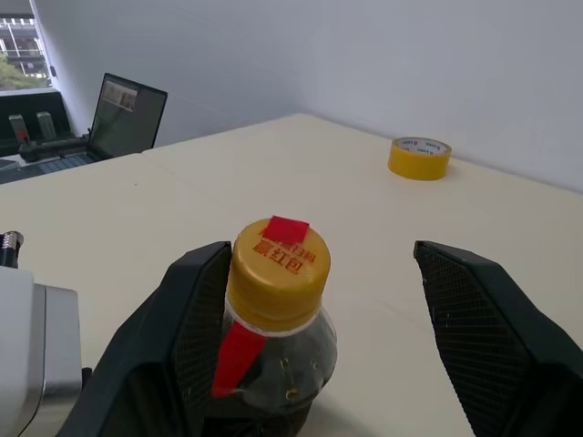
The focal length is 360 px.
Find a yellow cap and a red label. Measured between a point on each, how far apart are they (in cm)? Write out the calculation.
Yellow cap: at (276, 284), depth: about 9.4 cm
Red label: at (241, 346), depth: about 10.7 cm
Gap across the image: about 2.4 cm
Depth gap = 10.7 - 9.4 = 1.3 cm
Total distance = sqrt(gap across the image^2 + depth gap^2) = sqrt(2.4^2 + 1.3^2) = 2.7 cm
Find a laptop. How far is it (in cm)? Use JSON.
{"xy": [130, 106], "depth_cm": 88.9}
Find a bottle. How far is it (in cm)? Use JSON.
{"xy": [266, 311], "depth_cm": 9.9}
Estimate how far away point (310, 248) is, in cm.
10.5
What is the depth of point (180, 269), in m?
0.08
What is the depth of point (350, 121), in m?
0.81
